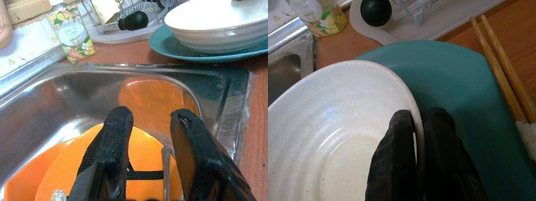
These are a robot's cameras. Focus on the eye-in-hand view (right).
**The point at [515, 129] or the teal plate near [457, 92]: which one is farther away from the camera?**
I'd go with the teal plate near [457, 92].

**Camera-to-bowl near [330, 138] range in cm?**
The bowl near [330, 138] sits about 16.6 centimetres away.

**Farther one, the point at [297, 52] or the point at [442, 121]?**
the point at [297, 52]

**Estimate how far from the lens the point at [476, 170] is. Give it in cm.**
I'd say 6.1 centimetres.

**Distance from camera to the point at [354, 148] minus distance to the point at [443, 122]: what is it in cm?**
by 7.5 centimetres

**If you stretched a string from the point at [338, 142] straight to the point at [443, 122], how long would it be in cm?**
My estimate is 12.2 centimetres.

**The point at [338, 142] — depth in cm?**
I'd say 16.3 centimetres.

